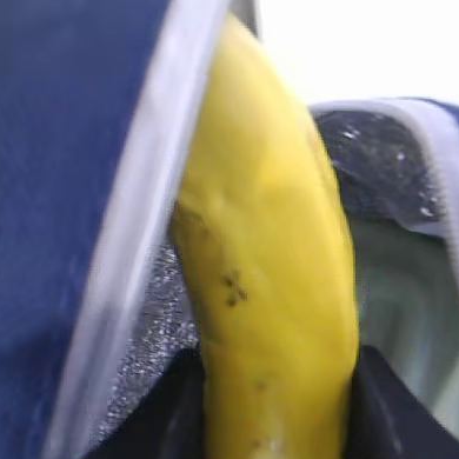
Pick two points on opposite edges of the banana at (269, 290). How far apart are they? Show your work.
True size: about 2.8 cm
Endpoints: (190, 296), (353, 285)
Size in the image = sqrt((353 - 190)^2 + (296 - 285)^2) = 163 px
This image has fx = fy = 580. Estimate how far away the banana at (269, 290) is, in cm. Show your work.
Depth = focal length * true size / size in the image = 580 * 2.8 / 163 = 10.0 cm
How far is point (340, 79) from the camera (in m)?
0.314
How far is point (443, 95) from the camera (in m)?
0.271
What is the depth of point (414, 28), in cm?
28.5
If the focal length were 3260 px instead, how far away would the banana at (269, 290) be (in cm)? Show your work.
Depth = focal length * true size / size in the image = 3260 * 2.8 / 163 = 56.0 cm
